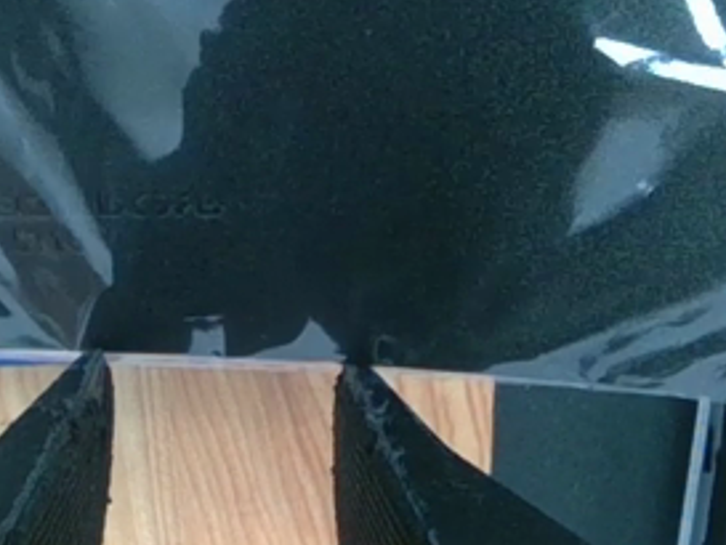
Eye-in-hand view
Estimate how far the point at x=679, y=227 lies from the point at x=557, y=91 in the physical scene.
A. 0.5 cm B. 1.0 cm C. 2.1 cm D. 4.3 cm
C
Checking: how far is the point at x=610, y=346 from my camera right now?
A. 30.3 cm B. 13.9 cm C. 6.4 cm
B
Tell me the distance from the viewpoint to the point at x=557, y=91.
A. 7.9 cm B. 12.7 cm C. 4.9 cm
B
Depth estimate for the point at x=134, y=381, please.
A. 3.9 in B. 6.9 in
B
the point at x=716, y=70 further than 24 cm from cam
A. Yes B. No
B
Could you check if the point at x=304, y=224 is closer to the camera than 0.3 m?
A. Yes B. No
A
